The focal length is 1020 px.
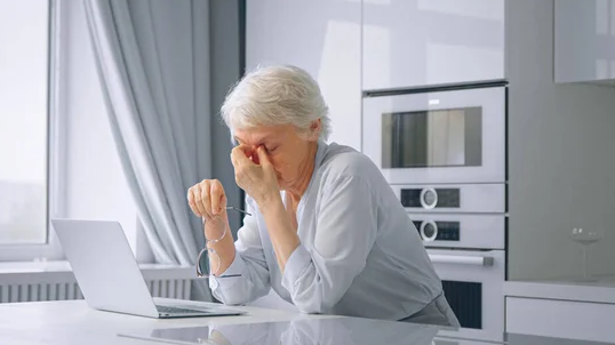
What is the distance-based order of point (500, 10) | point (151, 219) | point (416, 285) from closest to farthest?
point (416, 285), point (500, 10), point (151, 219)

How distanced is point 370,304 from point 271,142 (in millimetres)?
459

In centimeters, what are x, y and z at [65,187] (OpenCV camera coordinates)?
(-101, 6, 425)

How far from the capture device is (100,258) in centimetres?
223

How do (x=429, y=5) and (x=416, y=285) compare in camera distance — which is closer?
(x=416, y=285)

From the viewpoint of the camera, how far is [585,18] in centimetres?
341

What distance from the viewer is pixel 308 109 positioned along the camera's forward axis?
2466 millimetres

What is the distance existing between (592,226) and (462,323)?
611mm

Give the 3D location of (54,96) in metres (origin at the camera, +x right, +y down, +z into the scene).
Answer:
(-1.06, -0.32, 4.24)

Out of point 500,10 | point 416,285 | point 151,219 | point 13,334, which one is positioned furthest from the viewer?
point 151,219

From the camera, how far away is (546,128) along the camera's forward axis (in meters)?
3.45

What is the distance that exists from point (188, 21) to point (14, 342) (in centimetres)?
269

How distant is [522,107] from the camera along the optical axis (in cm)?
337

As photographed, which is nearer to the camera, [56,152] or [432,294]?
[432,294]

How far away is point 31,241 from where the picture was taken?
416cm

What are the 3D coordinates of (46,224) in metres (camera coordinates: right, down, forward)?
(-1.08, 0.21, 4.19)

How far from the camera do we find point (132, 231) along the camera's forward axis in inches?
165

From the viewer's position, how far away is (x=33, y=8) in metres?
4.18

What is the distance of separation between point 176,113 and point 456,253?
1342mm

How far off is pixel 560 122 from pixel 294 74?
138cm

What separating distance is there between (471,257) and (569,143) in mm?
553

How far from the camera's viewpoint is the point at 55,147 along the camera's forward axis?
13.9ft

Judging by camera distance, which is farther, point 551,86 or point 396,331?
point 551,86
